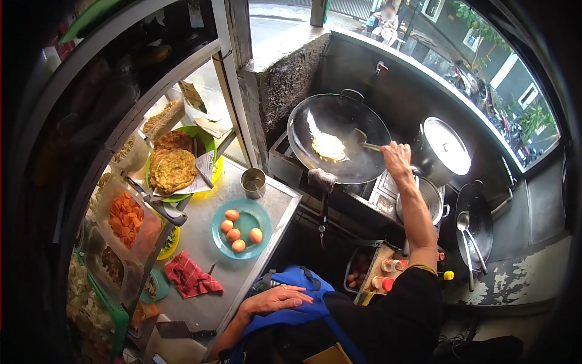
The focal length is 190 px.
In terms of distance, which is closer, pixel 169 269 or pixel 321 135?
pixel 169 269

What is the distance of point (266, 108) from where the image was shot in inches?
25.76

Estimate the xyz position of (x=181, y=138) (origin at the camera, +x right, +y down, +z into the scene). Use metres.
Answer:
(-0.309, -0.136, 0.433)

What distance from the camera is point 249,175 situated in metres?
0.687

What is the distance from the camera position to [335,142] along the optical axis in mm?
867

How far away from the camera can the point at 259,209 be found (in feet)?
2.226

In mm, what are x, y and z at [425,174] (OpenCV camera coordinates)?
(601, -61, 696)

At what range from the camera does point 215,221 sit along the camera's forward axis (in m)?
0.637

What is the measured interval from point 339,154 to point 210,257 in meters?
0.711

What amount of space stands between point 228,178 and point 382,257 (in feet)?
2.387

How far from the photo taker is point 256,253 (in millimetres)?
617

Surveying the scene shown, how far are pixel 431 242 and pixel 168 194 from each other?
615 millimetres

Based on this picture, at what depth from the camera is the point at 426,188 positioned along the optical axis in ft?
2.220

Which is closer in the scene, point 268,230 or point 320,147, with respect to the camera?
point 268,230

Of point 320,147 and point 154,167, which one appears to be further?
point 320,147

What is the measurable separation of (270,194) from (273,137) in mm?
276

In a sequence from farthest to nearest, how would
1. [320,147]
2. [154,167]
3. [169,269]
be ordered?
[320,147], [169,269], [154,167]

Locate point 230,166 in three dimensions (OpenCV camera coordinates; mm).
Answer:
(-263, -87, 743)

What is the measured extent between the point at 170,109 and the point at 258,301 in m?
0.570

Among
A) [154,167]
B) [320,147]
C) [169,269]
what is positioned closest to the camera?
[154,167]

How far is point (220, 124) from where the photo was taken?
0.457m

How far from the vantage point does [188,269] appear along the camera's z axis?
562 millimetres

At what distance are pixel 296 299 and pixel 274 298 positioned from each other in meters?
0.052
